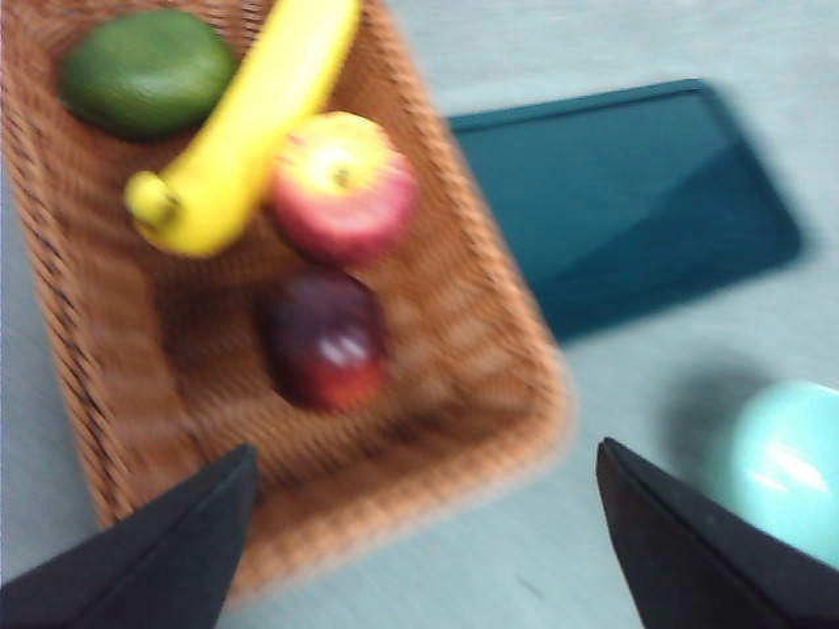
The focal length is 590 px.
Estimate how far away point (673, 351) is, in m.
0.377
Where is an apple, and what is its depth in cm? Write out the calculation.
Location: (345, 190)
Edges: (310, 257), (377, 124)
Span in pixels = sqrt((377 - 310)**2 + (257 - 124)**2) = 149 px
Physical span ~ 7.0 cm
Distance from the camera = focal length * physical span / span in pixels = 590 * 7.0 / 149 = 27.7 cm
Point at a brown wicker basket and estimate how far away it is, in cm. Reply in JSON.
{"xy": [164, 380], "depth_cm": 27.8}
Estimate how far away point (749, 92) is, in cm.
49.0
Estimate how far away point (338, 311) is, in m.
0.254
